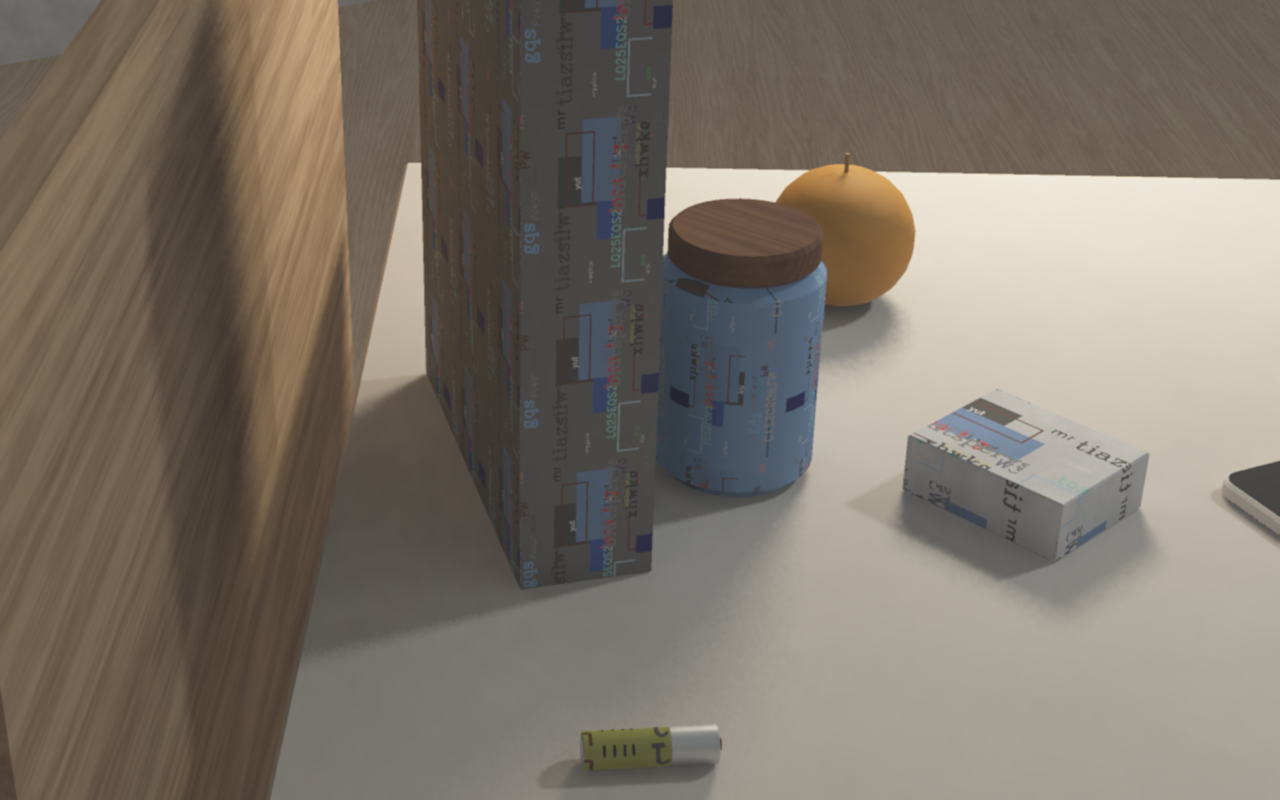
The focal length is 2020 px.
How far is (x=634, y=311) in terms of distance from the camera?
0.789 m

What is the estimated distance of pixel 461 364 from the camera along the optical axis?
0.907 meters

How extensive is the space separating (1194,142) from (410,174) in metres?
2.746

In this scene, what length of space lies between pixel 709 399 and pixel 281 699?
29.8cm

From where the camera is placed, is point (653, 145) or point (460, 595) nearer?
point (653, 145)

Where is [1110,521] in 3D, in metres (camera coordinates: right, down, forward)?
(0.208, 0.054, 0.891)

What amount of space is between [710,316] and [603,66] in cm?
15.7

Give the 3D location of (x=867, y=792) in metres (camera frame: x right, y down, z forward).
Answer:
(0.082, 0.141, 0.727)

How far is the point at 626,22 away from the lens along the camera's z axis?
73.2 cm

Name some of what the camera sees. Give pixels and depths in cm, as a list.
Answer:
- box (1025, 473): 87.5 cm

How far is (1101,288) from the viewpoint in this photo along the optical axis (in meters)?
1.116

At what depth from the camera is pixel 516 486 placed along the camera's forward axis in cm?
81.8

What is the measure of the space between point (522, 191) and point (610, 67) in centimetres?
5.7

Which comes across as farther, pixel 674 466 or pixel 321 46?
pixel 321 46

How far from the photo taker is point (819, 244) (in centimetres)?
86.8

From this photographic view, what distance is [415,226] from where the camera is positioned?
116.4cm

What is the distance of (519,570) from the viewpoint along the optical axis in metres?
0.831
